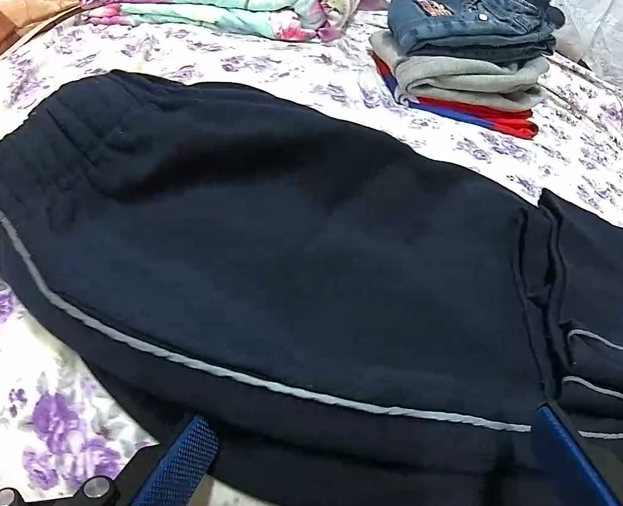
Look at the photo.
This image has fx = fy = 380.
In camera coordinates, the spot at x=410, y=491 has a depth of 107 mm.
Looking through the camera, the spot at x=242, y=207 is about 160 mm away.
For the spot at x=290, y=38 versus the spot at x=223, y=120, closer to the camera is the spot at x=223, y=120.
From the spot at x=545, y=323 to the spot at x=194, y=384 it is 166 mm.
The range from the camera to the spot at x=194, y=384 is 98 mm.
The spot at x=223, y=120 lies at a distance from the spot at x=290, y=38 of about 399 mm.
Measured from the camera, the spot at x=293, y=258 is 156 mm away.
